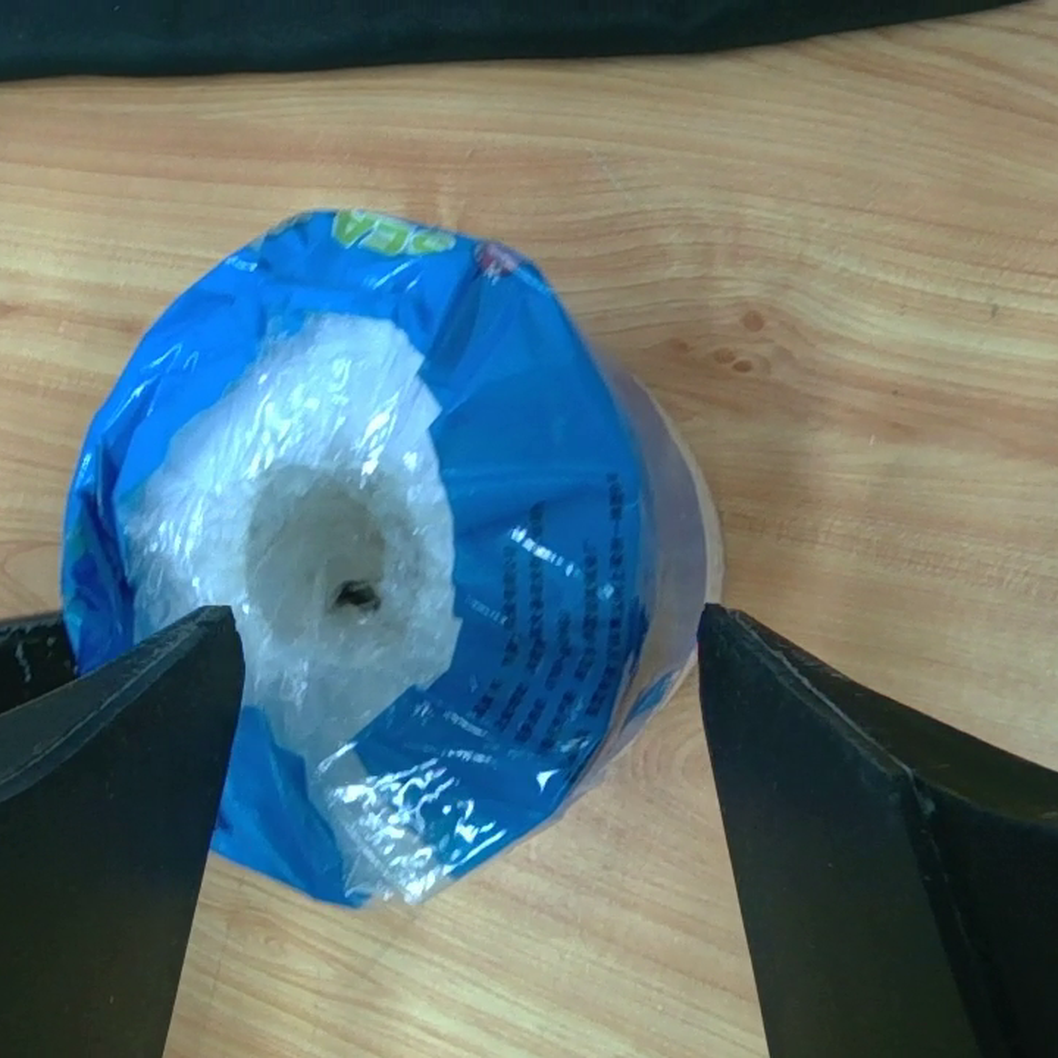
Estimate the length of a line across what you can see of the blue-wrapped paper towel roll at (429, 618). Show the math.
True size ~ 10.5 cm
Edge pixels: (188, 291), (565, 803)
Size in the image = sqrt((565 - 188)**2 + (803 - 291)**2) = 636 px
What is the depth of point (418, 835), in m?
0.141
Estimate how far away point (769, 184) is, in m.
0.232
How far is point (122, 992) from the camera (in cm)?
10.3
